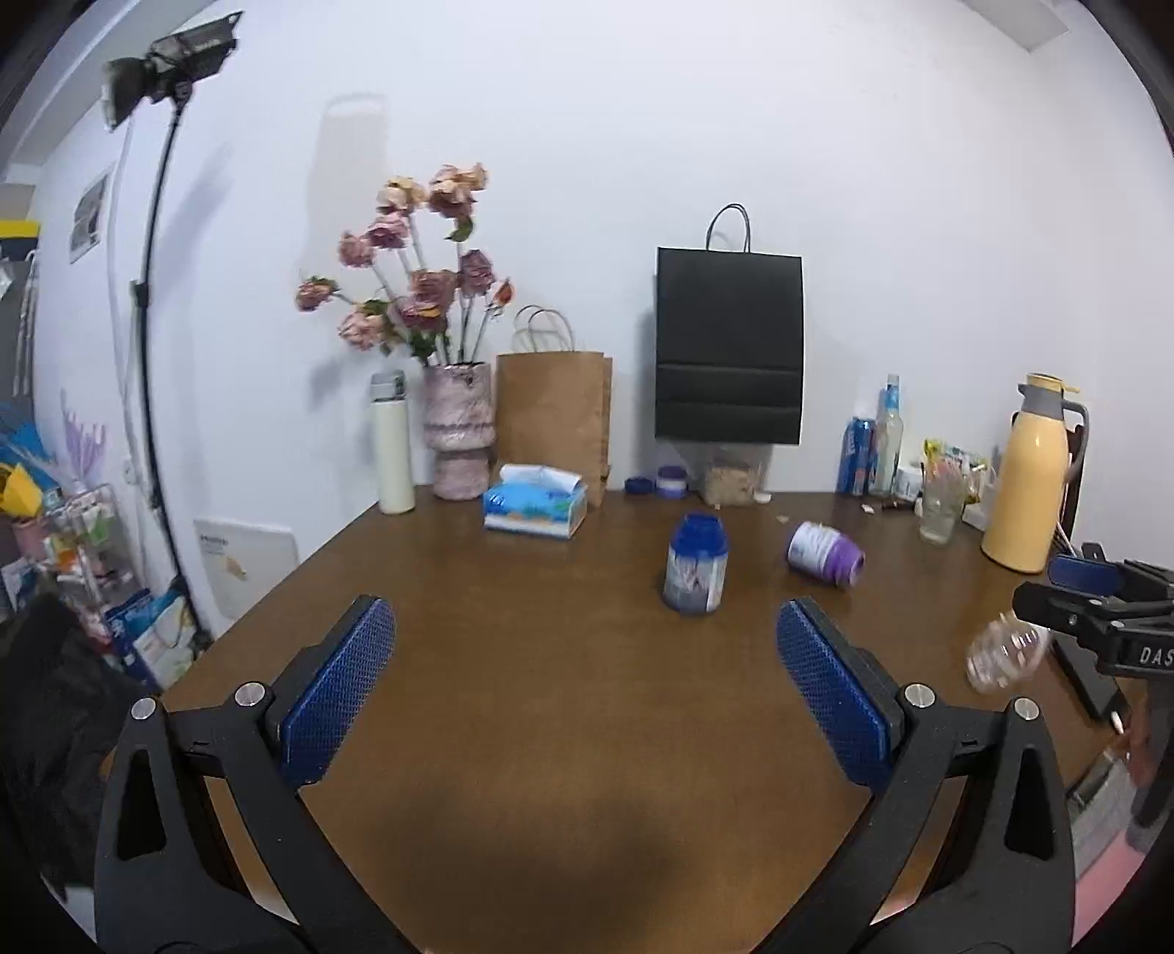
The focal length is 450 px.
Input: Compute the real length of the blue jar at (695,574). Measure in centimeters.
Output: 10.6
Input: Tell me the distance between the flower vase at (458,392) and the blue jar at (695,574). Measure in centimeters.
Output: 48.8
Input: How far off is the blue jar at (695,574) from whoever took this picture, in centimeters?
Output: 43.5
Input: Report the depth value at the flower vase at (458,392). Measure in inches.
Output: 28.5
